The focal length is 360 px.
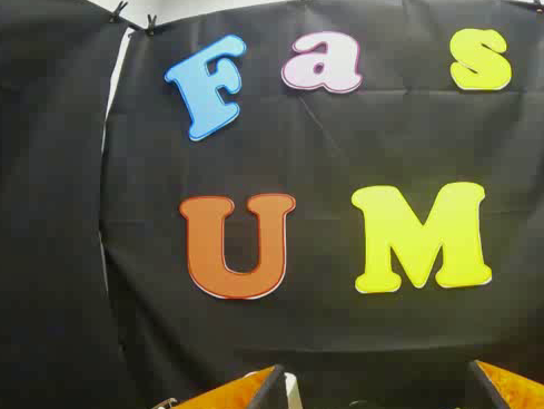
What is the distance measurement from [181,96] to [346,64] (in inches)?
19.53

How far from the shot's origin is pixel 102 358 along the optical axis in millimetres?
851

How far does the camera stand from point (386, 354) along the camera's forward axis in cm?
76.6

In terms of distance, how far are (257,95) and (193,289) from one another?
61.7cm

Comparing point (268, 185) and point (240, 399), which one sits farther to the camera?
point (268, 185)

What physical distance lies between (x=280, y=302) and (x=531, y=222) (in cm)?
68.0

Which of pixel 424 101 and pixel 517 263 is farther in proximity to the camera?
pixel 424 101

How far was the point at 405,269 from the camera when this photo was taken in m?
0.796

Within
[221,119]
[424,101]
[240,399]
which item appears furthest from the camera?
[221,119]

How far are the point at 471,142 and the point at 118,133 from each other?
3.384 feet

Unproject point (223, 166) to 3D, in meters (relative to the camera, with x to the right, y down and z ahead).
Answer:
(-0.135, -0.114, 0.956)

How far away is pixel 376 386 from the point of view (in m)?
0.761

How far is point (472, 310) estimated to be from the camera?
726mm

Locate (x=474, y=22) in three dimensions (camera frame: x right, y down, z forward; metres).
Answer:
(0.565, -0.652, 0.828)

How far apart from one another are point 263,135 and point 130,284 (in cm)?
59.9

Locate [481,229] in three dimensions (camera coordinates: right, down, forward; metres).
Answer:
(0.506, 0.068, 0.757)

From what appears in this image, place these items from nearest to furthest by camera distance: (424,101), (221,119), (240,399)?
(240,399)
(424,101)
(221,119)

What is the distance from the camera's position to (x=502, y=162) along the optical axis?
2.508ft

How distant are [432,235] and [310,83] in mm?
569

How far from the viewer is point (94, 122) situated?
0.960 m

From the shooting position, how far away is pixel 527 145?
74.2cm

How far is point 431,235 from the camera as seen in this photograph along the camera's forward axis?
31.06 inches

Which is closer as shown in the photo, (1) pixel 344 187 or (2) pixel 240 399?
(2) pixel 240 399
